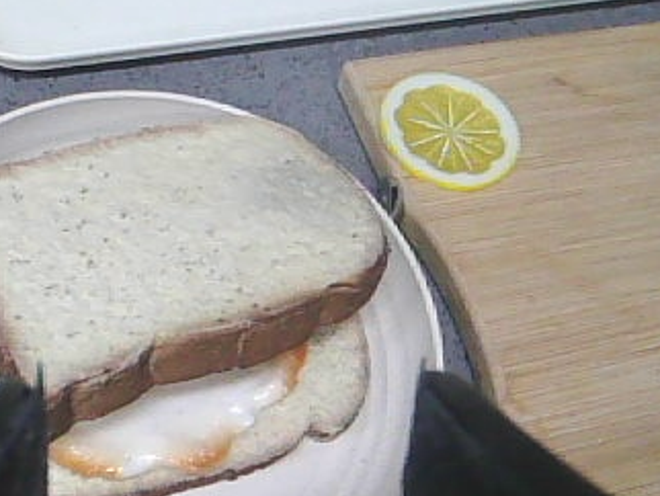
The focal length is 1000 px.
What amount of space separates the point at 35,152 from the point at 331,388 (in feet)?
0.460

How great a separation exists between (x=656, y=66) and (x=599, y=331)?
0.490 feet

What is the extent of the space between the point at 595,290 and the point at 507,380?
5.8 centimetres

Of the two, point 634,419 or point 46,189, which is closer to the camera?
point 46,189

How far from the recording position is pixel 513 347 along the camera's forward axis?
36.9 centimetres

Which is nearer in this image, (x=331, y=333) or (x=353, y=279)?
(x=353, y=279)

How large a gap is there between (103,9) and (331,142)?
0.116 meters

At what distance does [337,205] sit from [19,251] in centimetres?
10.8

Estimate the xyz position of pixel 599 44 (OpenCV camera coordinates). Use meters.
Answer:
(0.121, -0.093, 0.470)

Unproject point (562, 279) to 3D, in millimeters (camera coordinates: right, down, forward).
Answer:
(87, 12, 392)

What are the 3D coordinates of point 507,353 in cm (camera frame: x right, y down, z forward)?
(6.2, 3.7, 36.7)

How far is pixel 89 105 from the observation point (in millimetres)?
369

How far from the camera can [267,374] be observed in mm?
333

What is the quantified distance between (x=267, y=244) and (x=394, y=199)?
0.290 ft

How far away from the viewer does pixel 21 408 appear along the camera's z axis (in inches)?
4.11

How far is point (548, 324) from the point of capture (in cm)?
37.9

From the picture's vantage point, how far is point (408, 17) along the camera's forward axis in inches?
18.17

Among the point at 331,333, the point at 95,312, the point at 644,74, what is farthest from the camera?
the point at 644,74

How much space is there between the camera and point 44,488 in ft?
0.361

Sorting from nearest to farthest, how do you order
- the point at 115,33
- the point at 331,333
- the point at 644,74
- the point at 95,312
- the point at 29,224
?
1. the point at 95,312
2. the point at 29,224
3. the point at 331,333
4. the point at 115,33
5. the point at 644,74

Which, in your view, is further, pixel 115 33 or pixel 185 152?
pixel 115 33

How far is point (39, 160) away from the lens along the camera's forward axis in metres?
0.343

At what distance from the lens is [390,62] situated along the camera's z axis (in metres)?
0.434
